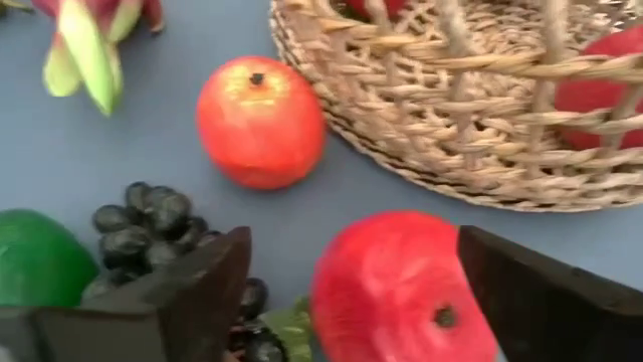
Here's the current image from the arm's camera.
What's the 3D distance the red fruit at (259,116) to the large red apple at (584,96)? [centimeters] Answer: roughly 18.7 centimeters
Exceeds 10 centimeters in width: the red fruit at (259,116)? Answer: nope
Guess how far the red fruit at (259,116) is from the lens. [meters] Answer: 0.165 meters, roughly.
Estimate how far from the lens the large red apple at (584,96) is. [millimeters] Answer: Looks like 188 millimeters.
